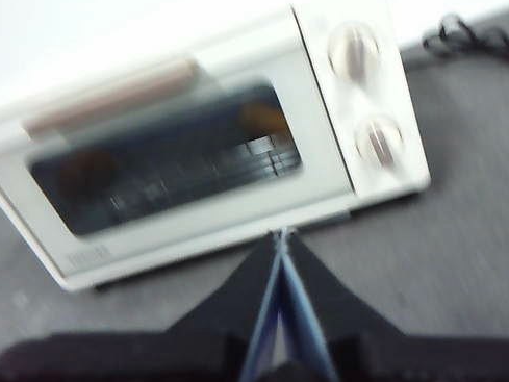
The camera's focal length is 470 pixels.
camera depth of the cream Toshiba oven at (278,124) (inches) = 15
